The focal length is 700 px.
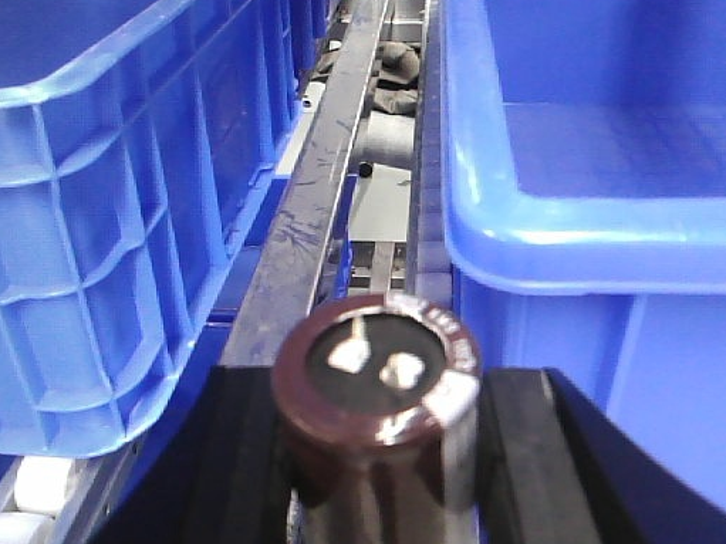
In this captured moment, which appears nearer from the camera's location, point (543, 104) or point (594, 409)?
point (594, 409)

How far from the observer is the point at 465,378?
0.303ft

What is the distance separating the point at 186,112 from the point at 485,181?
8.16 inches

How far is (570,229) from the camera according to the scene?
155 millimetres

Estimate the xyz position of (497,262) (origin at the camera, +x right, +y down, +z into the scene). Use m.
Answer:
(0.031, -0.002, 0.161)

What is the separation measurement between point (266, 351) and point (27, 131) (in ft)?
0.505

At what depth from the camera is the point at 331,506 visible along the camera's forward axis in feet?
0.311

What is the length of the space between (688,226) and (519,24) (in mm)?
453

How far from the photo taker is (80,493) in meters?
0.345

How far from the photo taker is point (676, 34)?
0.552m

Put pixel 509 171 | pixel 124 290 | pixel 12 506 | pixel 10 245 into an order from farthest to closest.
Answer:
1. pixel 12 506
2. pixel 124 290
3. pixel 10 245
4. pixel 509 171

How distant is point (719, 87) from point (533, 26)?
0.163 metres

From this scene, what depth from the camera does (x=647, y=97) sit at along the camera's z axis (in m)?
0.586

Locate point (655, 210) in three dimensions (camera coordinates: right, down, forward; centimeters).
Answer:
(6.5, -1.4, 15.8)

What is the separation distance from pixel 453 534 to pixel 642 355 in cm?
10.5

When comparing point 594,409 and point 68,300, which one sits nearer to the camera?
point 594,409

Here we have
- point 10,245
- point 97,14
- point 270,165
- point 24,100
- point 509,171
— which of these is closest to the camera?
point 509,171

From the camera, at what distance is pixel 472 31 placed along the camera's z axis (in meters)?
0.260

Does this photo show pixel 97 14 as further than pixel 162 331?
Yes

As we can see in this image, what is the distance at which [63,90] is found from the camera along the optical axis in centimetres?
22.0

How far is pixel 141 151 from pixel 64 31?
1.216 ft

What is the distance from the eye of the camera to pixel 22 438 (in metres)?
0.299

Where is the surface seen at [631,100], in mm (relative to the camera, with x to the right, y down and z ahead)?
(226, -145, 590)
